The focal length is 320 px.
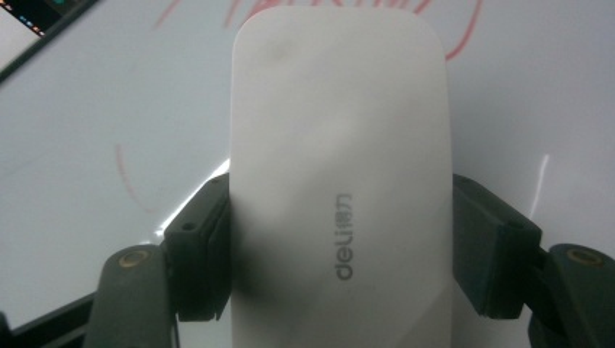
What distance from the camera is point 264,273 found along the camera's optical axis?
0.087 metres

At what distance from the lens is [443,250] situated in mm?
89

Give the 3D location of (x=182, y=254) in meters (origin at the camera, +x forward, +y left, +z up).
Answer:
(0.070, 0.028, -0.018)

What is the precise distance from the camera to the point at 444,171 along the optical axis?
9.0 cm

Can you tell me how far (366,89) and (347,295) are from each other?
0.190 ft

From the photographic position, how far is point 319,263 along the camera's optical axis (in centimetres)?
8.7

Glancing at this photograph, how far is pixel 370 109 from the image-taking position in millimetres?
89

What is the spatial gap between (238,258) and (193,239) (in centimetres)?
2.1

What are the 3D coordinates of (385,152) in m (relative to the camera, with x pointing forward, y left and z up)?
(0.089, -0.022, 0.006)

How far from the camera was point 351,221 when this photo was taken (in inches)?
3.44

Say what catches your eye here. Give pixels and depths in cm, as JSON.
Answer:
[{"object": "white eraser", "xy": [341, 180], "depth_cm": 8.8}]

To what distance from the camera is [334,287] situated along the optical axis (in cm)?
8.7

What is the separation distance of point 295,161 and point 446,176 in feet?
0.142

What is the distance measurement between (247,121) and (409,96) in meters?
0.047

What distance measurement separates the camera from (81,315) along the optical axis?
63 millimetres
